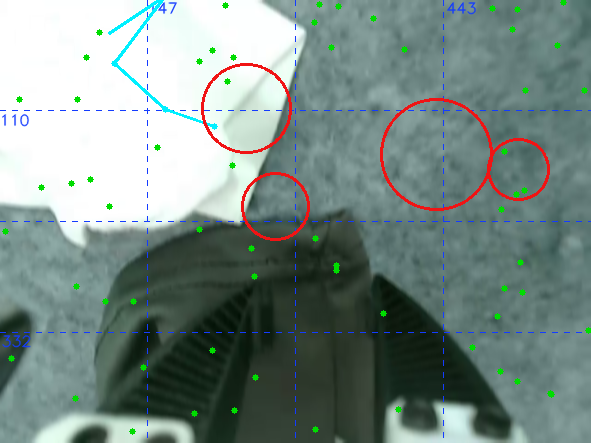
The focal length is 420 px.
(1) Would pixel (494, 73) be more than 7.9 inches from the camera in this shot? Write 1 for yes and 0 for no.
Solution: 0
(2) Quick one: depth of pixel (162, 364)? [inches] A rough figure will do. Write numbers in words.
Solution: Four inches
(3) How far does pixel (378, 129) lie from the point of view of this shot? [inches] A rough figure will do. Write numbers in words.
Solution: Five inches
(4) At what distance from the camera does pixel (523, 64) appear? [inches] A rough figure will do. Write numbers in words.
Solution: Four inches
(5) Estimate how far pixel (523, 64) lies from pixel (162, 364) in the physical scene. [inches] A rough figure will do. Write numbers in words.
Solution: Five inches
